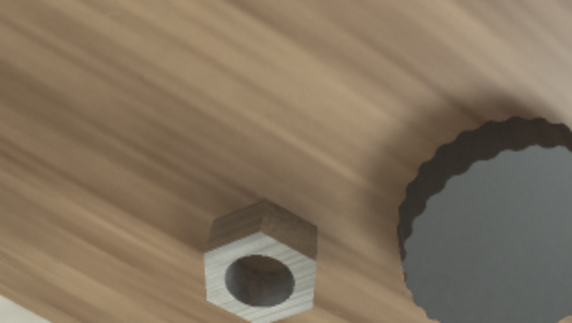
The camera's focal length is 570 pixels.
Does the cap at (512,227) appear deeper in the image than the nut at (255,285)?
nope
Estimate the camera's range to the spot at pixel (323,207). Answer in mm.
approx. 134 millimeters
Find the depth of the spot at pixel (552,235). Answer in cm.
approx. 11.7 centimeters
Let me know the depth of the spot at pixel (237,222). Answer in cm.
approx. 13.0 centimeters
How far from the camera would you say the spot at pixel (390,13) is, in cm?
approx. 11.0 centimeters
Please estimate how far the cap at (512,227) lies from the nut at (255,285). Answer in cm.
approx. 6.4 centimeters
